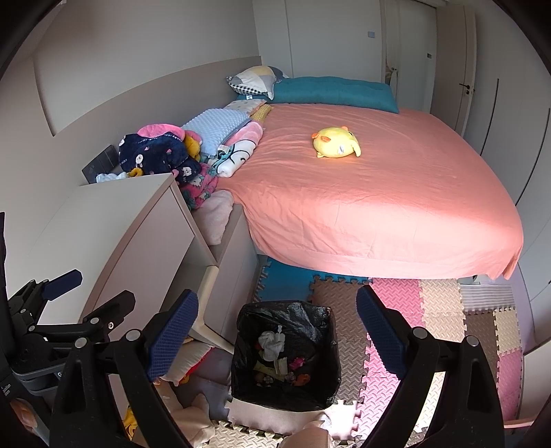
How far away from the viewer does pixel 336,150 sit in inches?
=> 32.5 inches.
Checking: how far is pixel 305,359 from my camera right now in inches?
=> 28.8 inches.
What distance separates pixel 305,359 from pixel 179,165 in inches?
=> 33.4 inches.
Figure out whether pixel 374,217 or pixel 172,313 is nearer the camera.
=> Pixel 172,313.
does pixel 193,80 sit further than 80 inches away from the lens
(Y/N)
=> N.
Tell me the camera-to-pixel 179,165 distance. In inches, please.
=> 24.0 inches.
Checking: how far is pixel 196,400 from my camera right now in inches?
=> 25.8 inches.
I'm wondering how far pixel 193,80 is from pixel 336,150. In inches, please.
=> 39.3 inches.
